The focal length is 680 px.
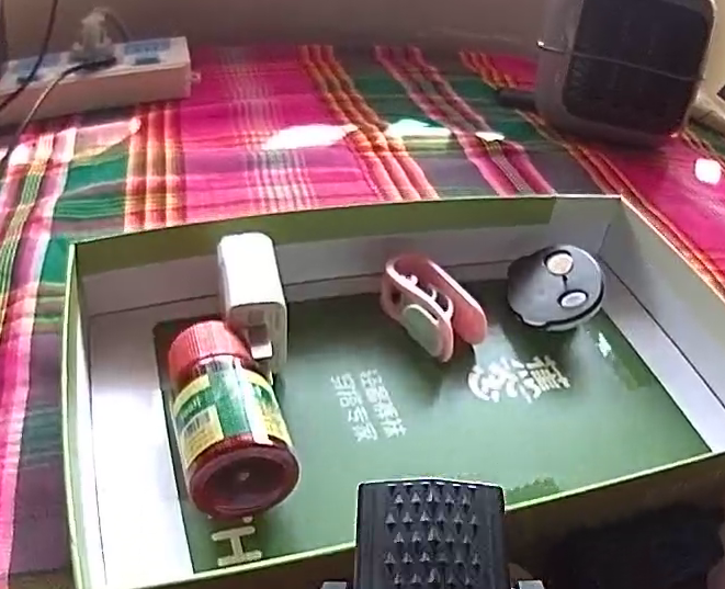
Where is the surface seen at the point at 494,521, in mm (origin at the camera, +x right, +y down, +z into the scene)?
(24, 40, 115)

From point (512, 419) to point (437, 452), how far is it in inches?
1.30

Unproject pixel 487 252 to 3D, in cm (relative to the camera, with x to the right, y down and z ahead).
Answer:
(5.4, -1.9, 29.4)

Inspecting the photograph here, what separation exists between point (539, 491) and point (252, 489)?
92 millimetres

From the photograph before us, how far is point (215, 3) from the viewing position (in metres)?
0.552

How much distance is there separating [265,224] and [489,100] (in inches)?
11.91

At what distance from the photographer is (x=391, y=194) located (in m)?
0.353

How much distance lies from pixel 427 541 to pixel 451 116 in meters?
0.388

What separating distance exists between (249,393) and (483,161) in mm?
262

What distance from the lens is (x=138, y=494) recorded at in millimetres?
189

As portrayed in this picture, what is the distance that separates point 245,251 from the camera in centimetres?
23.6

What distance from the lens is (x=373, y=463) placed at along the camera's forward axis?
0.682 feet

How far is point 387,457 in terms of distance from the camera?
21.0 centimetres

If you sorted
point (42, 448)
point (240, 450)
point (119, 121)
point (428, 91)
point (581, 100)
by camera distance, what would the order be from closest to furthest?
1. point (240, 450)
2. point (42, 448)
3. point (119, 121)
4. point (581, 100)
5. point (428, 91)

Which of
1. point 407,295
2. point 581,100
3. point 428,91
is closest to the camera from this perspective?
point 407,295

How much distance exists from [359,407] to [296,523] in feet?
0.169

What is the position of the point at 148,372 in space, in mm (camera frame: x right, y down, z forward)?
(-76, 25, 231)

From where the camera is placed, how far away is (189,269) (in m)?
0.256

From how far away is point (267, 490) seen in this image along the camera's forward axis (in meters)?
0.180

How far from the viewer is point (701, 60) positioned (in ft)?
1.371

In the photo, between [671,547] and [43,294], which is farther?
[43,294]

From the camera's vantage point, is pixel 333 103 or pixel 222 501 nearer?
pixel 222 501

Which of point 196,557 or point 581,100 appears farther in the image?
point 581,100
